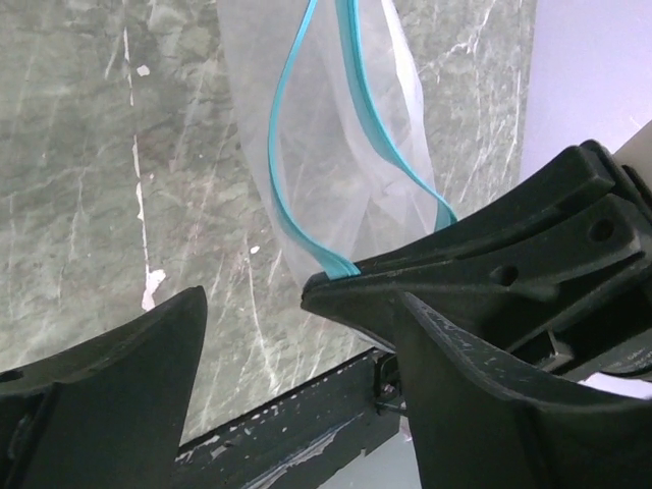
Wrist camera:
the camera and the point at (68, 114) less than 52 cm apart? yes
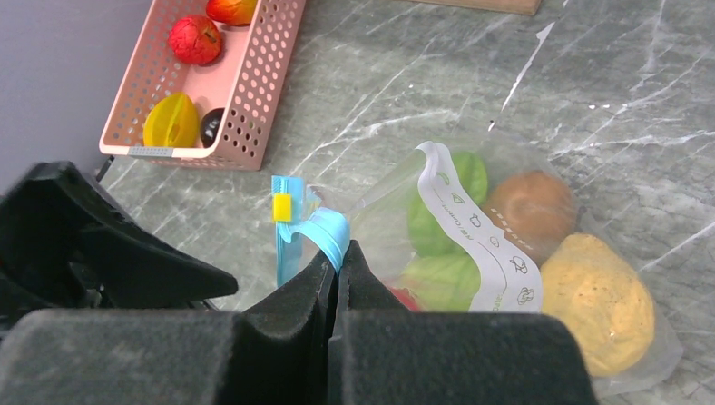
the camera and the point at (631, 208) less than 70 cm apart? yes
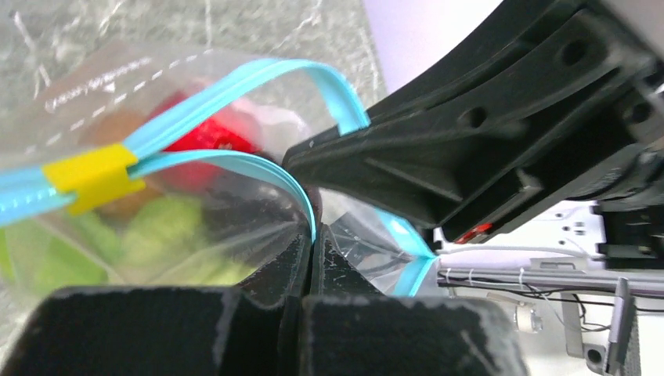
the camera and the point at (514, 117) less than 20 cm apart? yes
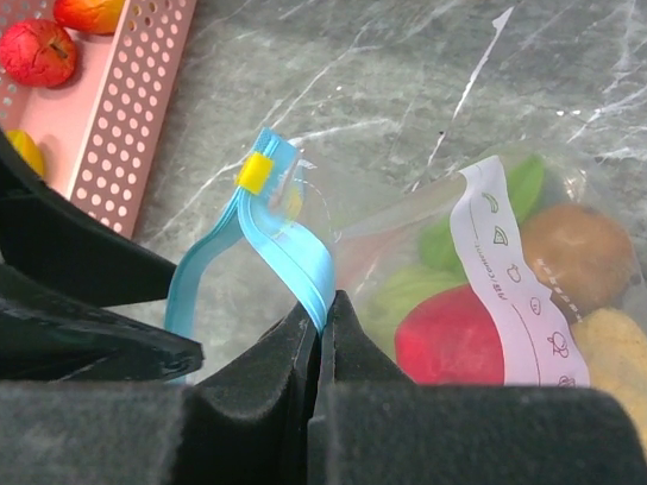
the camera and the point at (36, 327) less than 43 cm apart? yes
